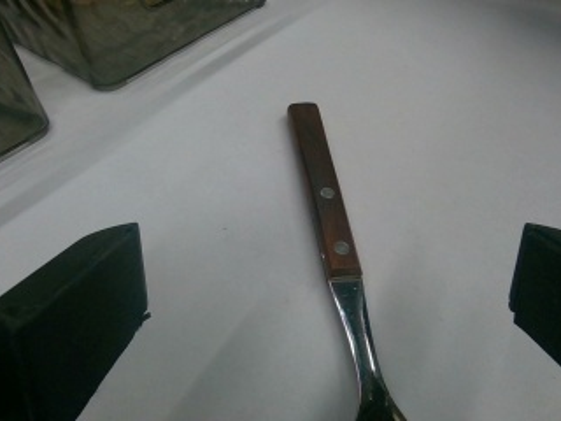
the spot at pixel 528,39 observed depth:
28 cm
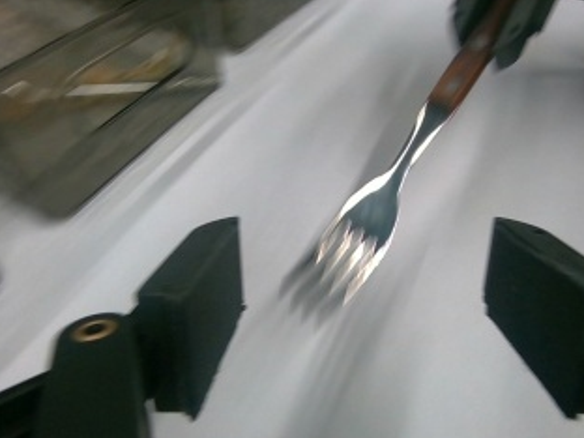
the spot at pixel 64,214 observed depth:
21 cm
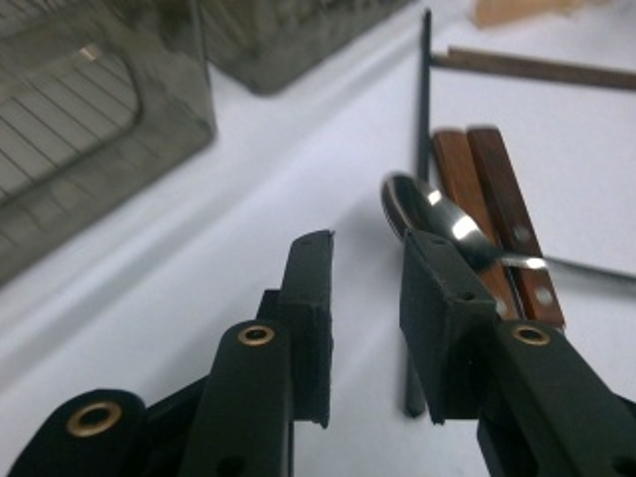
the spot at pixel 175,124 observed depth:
17 cm
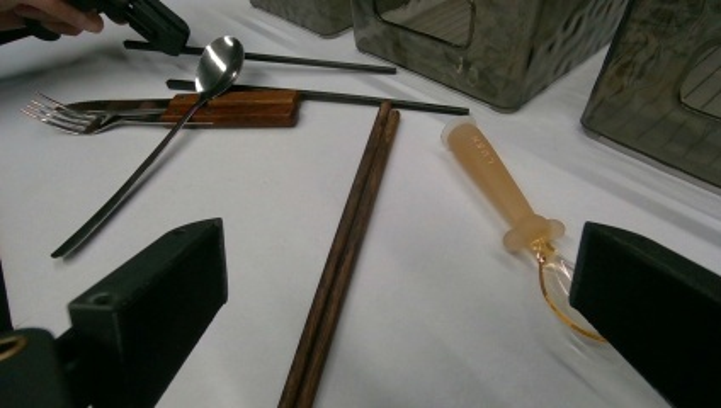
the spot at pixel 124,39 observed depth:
39 cm
